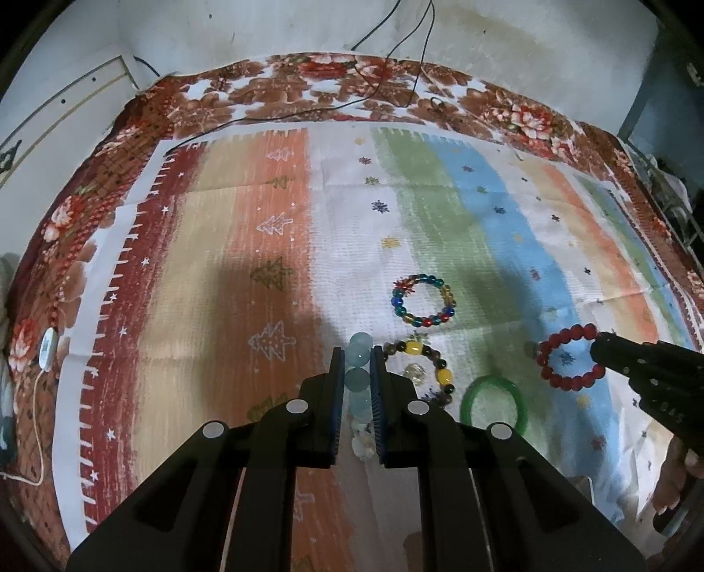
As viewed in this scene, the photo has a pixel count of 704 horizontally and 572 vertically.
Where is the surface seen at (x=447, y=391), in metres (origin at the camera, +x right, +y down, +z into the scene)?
(0.080, 0.088, 0.216)

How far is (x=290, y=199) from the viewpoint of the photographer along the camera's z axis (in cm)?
32.0

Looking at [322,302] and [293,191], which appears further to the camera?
[293,191]

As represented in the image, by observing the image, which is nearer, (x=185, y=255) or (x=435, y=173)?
(x=185, y=255)

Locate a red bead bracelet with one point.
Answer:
[568, 359]

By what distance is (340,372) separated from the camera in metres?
0.103

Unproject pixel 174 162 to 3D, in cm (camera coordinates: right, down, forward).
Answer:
(-32.0, -22.6, 35.5)

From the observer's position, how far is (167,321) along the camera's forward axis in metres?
0.218

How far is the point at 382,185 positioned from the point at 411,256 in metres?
0.129

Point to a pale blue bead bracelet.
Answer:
(359, 379)

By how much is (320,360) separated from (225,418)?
95mm

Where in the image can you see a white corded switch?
(47, 348)

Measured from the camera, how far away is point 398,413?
0.252 feet

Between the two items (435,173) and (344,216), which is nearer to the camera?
(344,216)

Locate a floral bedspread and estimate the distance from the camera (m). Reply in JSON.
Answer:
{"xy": [308, 84], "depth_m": 0.533}

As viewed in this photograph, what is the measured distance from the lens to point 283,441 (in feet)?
0.205

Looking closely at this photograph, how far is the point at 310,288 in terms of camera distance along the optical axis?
258 mm

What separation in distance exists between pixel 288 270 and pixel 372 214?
128 mm

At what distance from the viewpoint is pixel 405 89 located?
1.911 ft

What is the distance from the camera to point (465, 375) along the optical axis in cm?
22.7

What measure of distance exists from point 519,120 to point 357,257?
785 millimetres
